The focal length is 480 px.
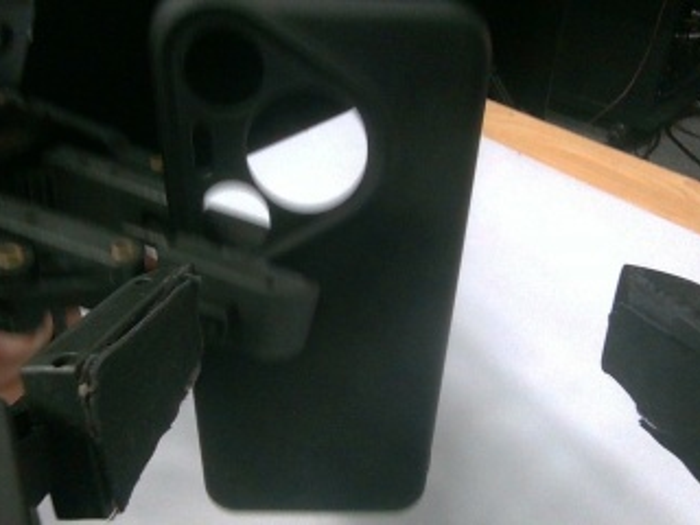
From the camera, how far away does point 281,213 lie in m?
0.122

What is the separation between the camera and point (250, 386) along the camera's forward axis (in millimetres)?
142

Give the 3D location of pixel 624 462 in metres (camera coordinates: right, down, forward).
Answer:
(0.140, 0.102, 0.241)

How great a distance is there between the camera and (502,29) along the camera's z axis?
1.390 metres

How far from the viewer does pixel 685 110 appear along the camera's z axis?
1.634 meters

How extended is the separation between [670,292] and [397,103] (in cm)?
6.8

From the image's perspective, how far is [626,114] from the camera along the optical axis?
145.4 centimetres

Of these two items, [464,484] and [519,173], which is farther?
[519,173]

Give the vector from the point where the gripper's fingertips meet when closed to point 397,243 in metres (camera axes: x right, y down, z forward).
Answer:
(0.002, -0.011, 0.009)

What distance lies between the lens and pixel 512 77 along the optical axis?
4.773ft

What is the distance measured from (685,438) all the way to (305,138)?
1.638 ft

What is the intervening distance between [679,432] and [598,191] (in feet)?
1.248

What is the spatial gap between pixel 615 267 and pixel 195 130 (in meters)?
0.323

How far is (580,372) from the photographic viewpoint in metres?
0.281

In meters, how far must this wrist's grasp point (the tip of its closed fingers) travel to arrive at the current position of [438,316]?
0.024

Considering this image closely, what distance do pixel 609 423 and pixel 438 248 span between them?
7.93 inches

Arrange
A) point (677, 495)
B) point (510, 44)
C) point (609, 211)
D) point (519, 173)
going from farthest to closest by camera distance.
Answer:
point (510, 44) > point (519, 173) > point (609, 211) > point (677, 495)

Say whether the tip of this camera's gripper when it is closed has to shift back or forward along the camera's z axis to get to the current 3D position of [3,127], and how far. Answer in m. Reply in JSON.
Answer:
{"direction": "forward", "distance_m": 0.025}

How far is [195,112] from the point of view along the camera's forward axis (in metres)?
0.104

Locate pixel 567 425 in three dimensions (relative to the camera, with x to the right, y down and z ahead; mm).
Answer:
(119, 89, 259)

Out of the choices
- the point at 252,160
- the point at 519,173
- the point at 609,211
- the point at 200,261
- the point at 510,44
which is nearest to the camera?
the point at 200,261

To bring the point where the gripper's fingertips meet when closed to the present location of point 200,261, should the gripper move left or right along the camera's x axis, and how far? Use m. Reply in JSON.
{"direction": "left", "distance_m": 0.045}

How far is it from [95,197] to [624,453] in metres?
0.269

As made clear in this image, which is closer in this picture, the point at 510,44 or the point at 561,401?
the point at 561,401

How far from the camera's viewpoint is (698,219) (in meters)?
0.393

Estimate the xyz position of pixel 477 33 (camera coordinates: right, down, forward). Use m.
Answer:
(0.028, -0.050, 0.104)
